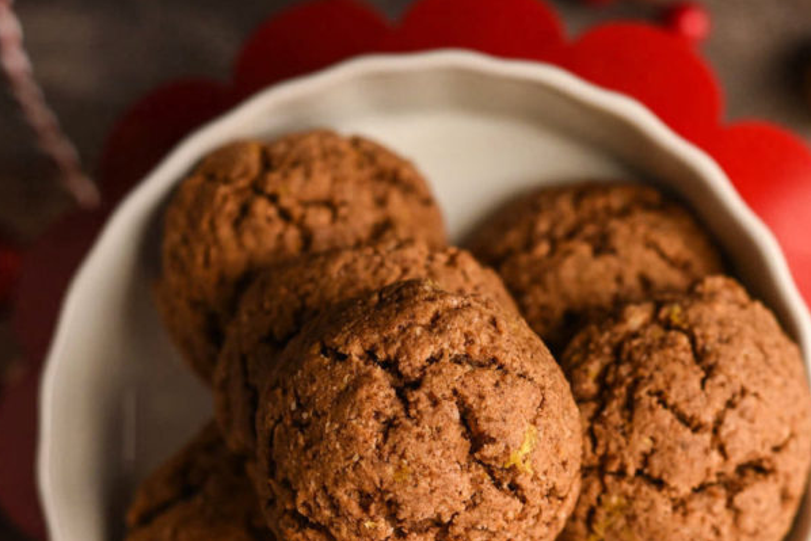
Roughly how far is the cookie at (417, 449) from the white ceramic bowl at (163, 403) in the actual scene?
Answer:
approx 11.8 cm
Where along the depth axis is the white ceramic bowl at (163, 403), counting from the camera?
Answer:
Roughly 40.8 cm.
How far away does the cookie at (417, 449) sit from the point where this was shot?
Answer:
Approximately 31.1 cm.
